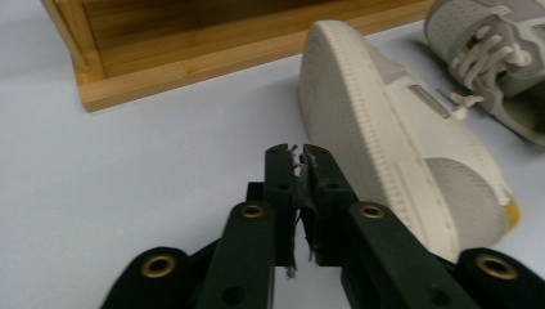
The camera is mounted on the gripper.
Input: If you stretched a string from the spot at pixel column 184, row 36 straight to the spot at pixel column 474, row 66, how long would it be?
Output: They're about 10 inches apart.
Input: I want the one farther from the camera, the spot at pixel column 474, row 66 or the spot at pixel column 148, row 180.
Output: The spot at pixel column 474, row 66 is further away.
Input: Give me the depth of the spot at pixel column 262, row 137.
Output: 8 inches from the camera.
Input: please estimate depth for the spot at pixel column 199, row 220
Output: Depth: 6 inches.
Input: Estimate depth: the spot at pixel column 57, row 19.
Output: Roughly 7 inches from the viewpoint.
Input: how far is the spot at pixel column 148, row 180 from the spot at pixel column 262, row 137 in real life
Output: Best guess: 3 inches.
